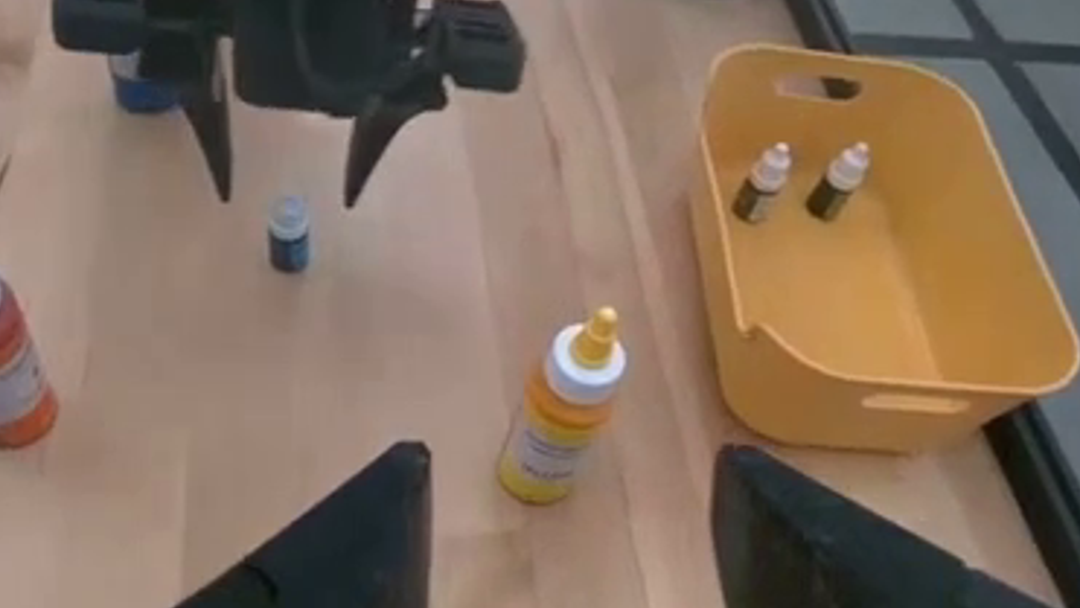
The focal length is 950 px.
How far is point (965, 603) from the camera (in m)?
0.067
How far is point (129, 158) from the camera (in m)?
0.484
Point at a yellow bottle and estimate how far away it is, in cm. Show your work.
Location: (572, 388)
Edge pixels: (527, 384), (605, 423)
Size in pixels = √((605 − 527)² + (423 − 384)²) = 87 px
Actual size ≈ 3.3 cm
Depth = focal length × actual size / size in pixels = 950 × 3.3 / 87 = 36.0 cm
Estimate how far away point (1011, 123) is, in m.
2.011
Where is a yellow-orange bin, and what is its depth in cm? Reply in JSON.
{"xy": [895, 333], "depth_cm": 49.0}
